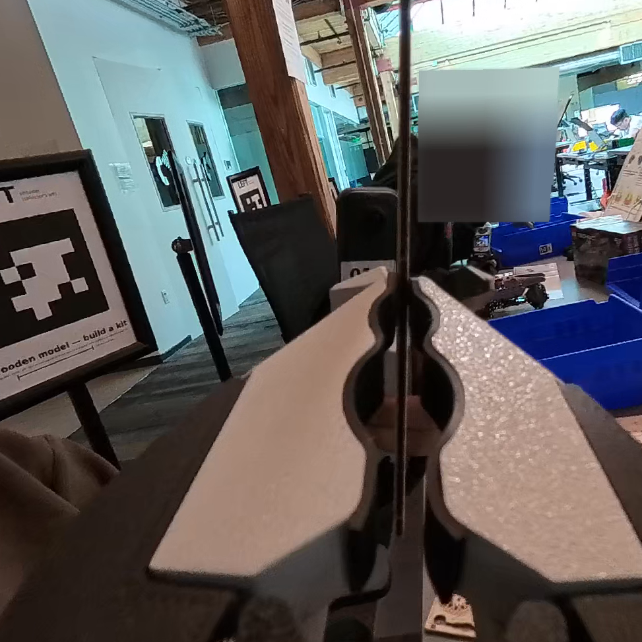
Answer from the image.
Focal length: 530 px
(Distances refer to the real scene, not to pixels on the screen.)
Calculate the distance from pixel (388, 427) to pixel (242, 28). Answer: Approximately 80 in.
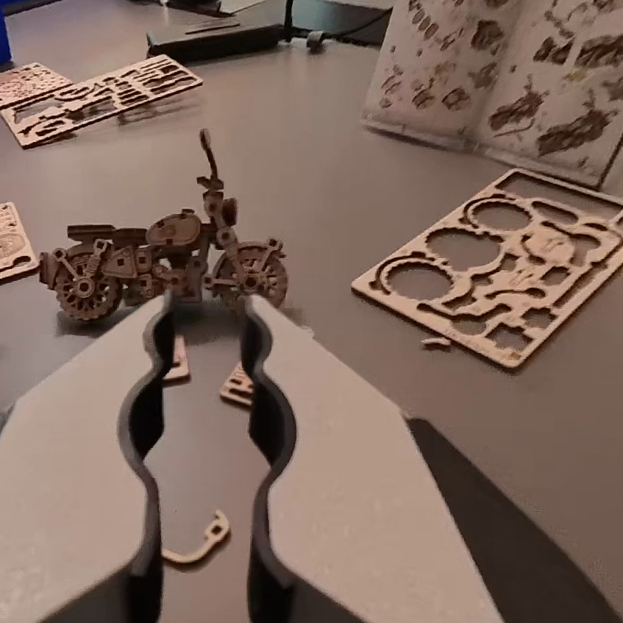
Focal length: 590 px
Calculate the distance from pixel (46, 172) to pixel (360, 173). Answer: Approximately 9 in.
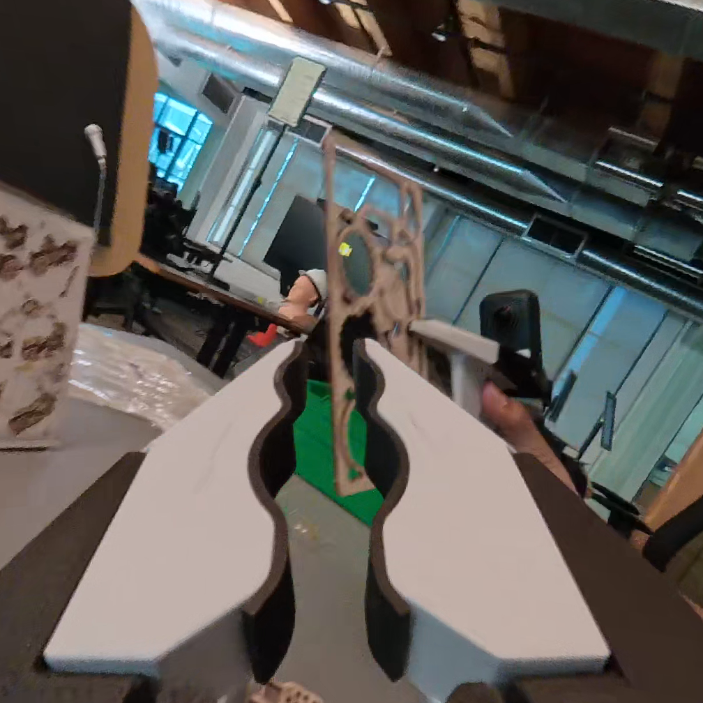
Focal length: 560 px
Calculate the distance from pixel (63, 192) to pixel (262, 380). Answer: Approximately 15 in.
